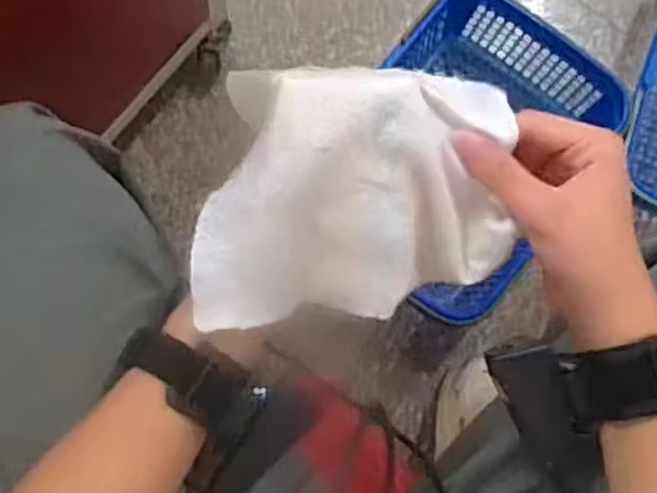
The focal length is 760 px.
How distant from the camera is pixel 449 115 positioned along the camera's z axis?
0.391m

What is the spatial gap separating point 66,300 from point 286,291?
125mm

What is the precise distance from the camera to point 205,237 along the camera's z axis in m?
0.379

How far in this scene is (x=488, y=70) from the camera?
37.28 inches

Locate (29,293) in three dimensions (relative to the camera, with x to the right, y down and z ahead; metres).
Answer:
(-0.161, 0.025, 0.400)

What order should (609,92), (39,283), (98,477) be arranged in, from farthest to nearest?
(609,92) > (39,283) > (98,477)

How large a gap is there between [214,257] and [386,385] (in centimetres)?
56.4

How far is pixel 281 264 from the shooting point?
0.386 m

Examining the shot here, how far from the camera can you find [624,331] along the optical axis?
382 millimetres

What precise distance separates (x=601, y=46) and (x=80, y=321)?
2.669 feet

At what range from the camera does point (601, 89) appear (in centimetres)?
90.5

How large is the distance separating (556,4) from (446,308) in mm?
425

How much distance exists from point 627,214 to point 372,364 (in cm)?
54.5

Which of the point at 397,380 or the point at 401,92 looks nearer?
the point at 401,92

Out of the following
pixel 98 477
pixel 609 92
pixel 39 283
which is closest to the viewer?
pixel 98 477

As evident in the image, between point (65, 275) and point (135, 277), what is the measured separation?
0.134 ft

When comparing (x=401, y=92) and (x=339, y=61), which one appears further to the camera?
(x=339, y=61)

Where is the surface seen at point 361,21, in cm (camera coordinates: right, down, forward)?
(4.2, -28.9, 98.8)

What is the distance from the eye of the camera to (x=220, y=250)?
0.379 m

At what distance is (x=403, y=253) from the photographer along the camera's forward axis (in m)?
0.401

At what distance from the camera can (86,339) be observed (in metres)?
0.416

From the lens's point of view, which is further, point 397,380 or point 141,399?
point 397,380

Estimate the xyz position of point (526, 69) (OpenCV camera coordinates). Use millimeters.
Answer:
(238, -214, 941)
